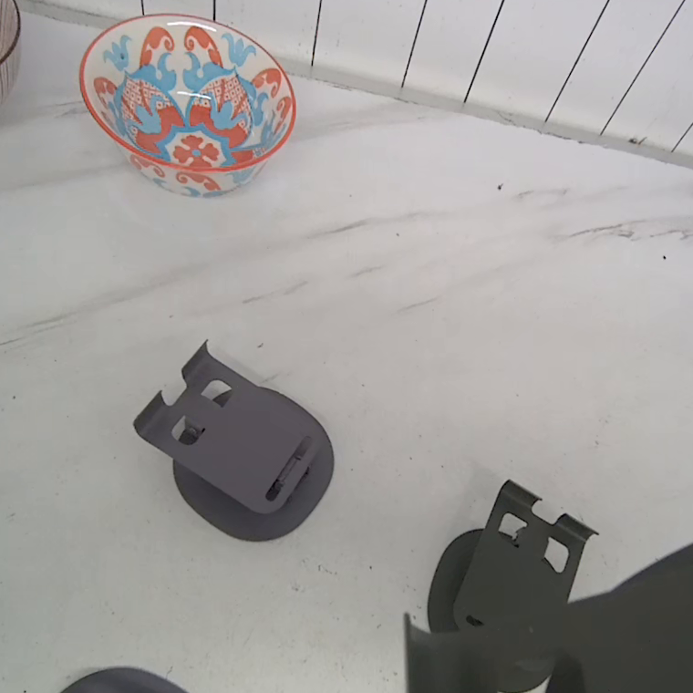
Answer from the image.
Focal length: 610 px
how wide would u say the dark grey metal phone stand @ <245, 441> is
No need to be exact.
Approximately 9 cm.
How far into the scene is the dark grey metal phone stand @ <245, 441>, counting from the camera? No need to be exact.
32 cm from the camera.
